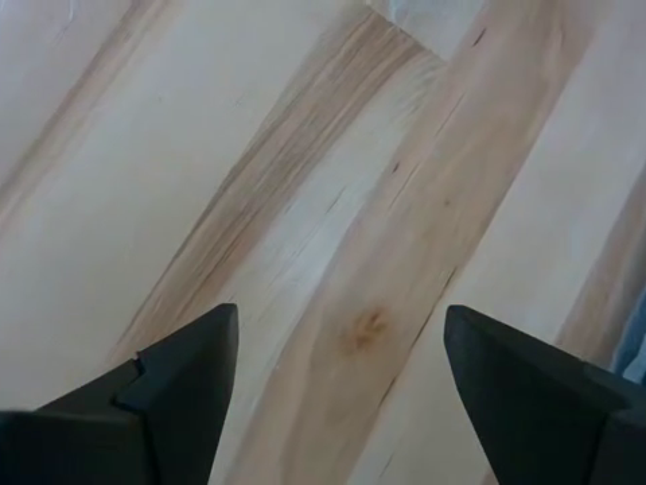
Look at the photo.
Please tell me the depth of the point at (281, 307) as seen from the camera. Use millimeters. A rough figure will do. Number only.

147

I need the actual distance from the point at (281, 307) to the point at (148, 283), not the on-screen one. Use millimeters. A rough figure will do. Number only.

44

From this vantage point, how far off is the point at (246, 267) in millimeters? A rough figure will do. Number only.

145

